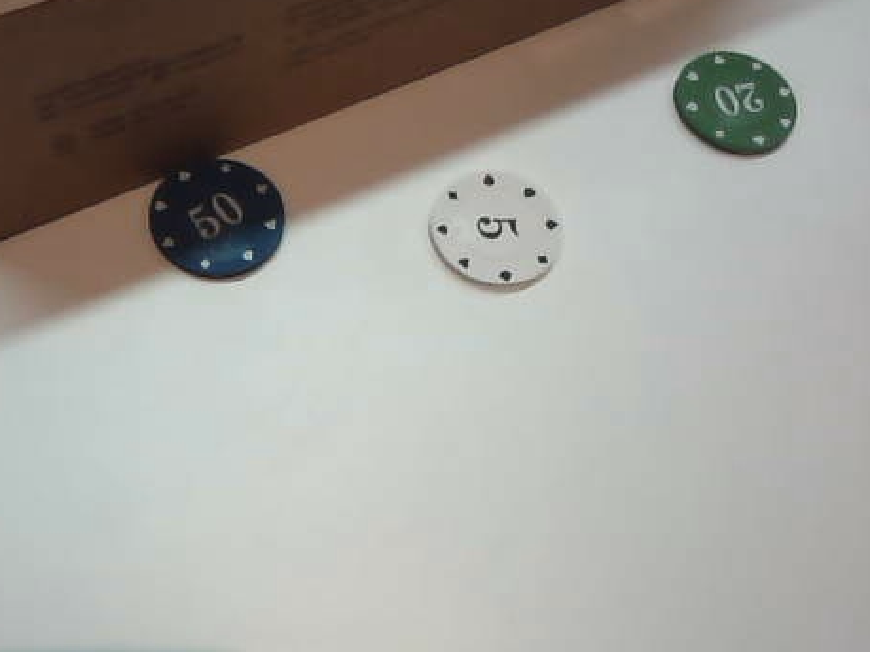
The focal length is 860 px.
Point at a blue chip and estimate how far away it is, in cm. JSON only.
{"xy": [217, 215], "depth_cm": 24.3}
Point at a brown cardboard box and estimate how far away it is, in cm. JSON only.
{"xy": [48, 99], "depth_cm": 20.3}
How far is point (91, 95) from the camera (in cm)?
20.9
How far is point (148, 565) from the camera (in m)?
0.21
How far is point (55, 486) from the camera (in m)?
0.21
